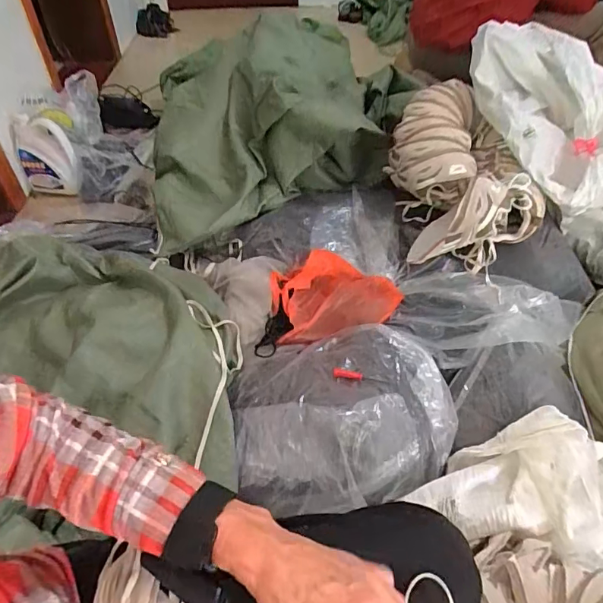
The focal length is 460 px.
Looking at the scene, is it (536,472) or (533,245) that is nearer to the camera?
(536,472)

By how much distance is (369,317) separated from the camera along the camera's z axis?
932 millimetres

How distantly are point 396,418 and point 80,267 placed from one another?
0.695m

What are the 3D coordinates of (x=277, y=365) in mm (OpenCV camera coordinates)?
(-44, 117, 838)

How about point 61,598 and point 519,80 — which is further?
point 519,80

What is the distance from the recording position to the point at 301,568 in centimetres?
29.5

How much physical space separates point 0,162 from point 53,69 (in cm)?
53.4

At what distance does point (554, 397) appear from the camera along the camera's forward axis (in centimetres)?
82.4

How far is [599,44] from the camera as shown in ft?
4.257

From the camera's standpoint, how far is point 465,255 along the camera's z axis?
967mm

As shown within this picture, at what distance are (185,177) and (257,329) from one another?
0.470 meters

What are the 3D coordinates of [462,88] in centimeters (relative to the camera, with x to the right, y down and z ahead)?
(38.2, -50.6, 109.5)

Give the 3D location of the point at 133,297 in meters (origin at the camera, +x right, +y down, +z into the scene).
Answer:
(-0.321, -0.008, 0.878)

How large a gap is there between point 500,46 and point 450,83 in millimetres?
128

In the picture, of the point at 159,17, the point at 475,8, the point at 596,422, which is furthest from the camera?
the point at 159,17

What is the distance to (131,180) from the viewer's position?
1.476 meters

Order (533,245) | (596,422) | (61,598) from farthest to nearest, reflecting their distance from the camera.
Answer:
(533,245), (596,422), (61,598)

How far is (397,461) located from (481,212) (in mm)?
466

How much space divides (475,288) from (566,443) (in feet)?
1.256

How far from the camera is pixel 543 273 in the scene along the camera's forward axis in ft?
3.565

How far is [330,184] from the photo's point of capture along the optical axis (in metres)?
1.205

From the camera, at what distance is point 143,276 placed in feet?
2.959

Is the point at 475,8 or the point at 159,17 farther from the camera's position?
the point at 159,17
